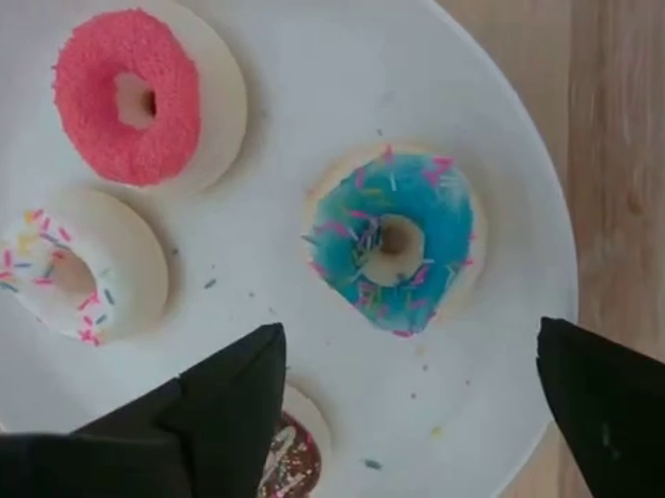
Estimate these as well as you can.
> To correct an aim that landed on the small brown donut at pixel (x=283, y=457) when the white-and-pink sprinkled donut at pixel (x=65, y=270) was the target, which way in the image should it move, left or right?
Left.
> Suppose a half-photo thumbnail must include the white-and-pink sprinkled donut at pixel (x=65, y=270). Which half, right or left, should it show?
Left.
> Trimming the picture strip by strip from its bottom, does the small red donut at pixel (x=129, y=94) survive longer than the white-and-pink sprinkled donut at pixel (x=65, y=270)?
Yes.
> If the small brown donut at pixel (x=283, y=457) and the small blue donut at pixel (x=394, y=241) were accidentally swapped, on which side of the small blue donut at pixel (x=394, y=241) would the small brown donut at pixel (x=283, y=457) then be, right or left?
Right.
